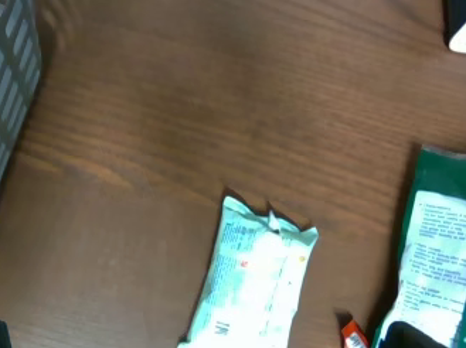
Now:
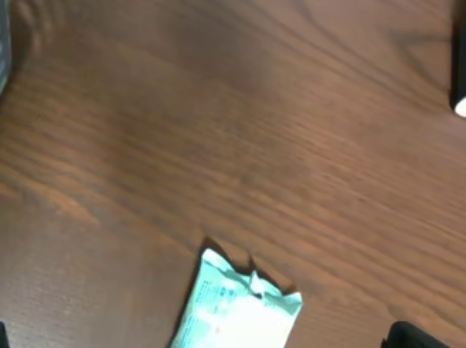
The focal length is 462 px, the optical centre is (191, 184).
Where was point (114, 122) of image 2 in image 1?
[134, 99]
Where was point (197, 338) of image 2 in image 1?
[226, 272]
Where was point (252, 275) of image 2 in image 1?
[270, 215]
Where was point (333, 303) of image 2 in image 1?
[349, 235]
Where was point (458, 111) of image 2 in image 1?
[452, 47]
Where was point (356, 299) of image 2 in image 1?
[371, 230]
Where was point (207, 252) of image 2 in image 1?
[227, 199]
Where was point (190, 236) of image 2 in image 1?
[212, 189]
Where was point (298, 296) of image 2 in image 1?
[314, 230]
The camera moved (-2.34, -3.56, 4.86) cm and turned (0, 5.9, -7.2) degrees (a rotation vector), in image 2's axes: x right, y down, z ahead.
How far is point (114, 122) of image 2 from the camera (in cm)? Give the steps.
In image 1: (134, 99)
Lens distortion: small
Without the rotation = (134, 99) rotated by (0, -5.9, 7.2) degrees = (96, 88)
Parallax in y = 88 - 122 = -34 px
Pixels from centre = 88 - 184 = -96 px
Depth = (focal length × move down - pixels from centre × move ahead) / parallax = (462 × (-3.56) - (-96) × 4.86) / (-34) = (-1644.72 - (-466.56)) / (-34) = -1178.16 / (-34) = 34.7 cm
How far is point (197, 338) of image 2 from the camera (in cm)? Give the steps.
In image 1: (226, 272)
Lens distortion: small
Without the rotation = (226, 272) rotated by (0, -5.9, 7.2) degrees = (167, 273)
Parallax in y = 273 - 338 = -65 px
Pixels from centre = 273 - 184 = 89 px
Depth = (focal length × move down - pixels from centre × move ahead) / parallax = (462 × (-3.56) - 89 × 4.86) / (-65) = (-1644.72 - 432.54) / (-65) = -2077.26 / (-65) = 32.0 cm
